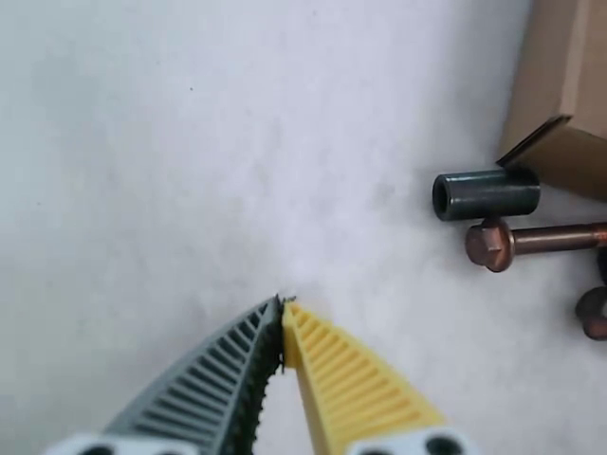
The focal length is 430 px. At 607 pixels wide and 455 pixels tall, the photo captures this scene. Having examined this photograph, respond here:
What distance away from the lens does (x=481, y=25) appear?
0.624ft

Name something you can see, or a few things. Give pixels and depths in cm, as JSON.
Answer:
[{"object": "sleeve", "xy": [487, 193], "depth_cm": 15.5}, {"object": "bolt", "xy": [537, 240], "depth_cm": 15.5}]

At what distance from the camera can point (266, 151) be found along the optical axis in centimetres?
17.3

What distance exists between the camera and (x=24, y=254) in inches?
6.32

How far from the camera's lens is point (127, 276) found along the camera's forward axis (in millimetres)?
159

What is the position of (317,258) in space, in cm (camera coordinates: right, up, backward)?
(0.5, -1.1, -16.3)

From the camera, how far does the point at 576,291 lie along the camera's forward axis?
0.161 meters

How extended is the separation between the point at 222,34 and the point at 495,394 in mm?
180

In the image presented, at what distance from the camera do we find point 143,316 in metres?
0.156

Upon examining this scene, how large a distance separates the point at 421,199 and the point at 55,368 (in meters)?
0.148

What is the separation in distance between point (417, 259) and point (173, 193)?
9.8 cm

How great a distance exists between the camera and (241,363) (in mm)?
105

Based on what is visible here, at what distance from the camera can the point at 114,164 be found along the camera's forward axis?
17.0cm

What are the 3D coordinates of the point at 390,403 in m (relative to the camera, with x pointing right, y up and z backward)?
(0.018, -0.037, -0.091)
